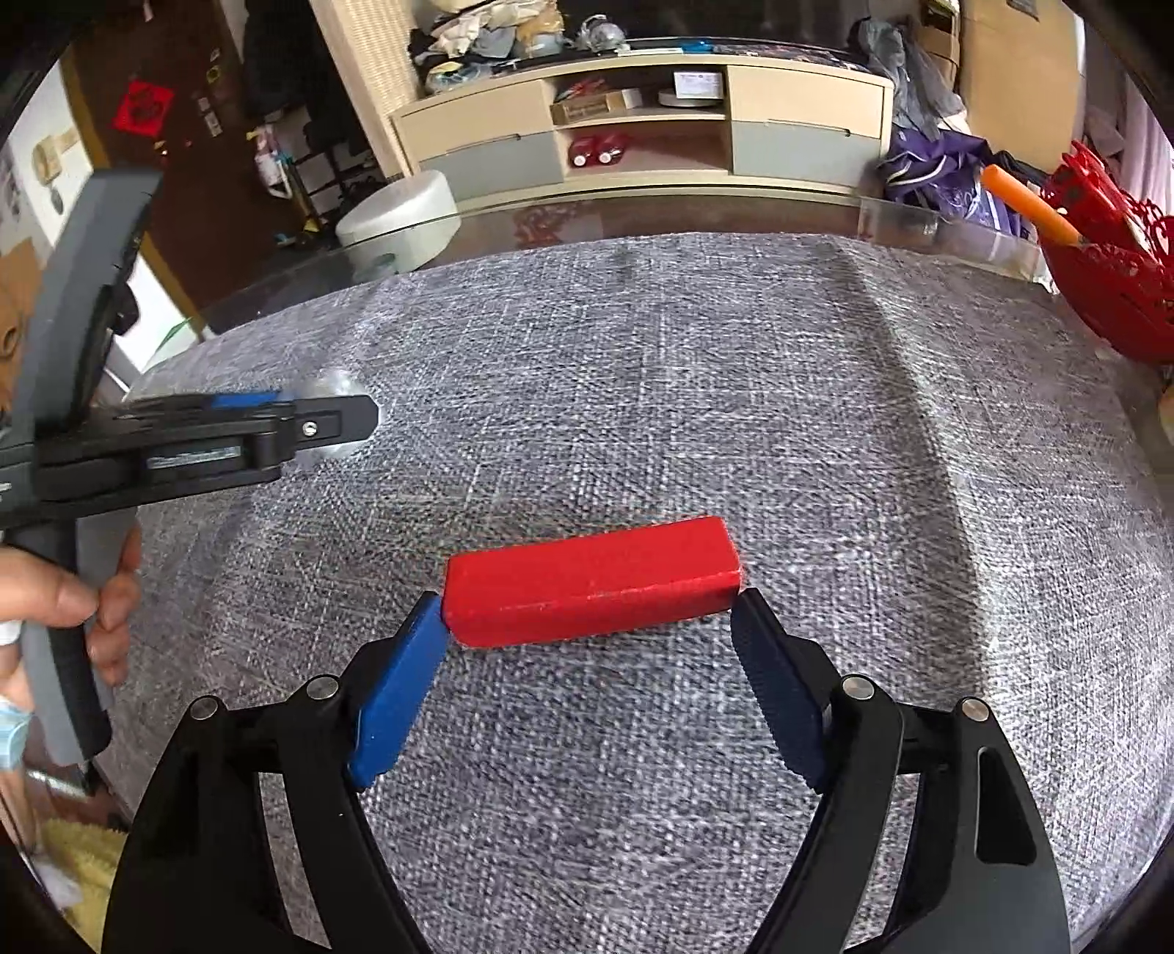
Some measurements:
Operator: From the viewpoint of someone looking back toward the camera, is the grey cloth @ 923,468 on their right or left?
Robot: left
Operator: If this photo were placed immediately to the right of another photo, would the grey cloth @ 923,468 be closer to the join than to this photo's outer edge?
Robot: no
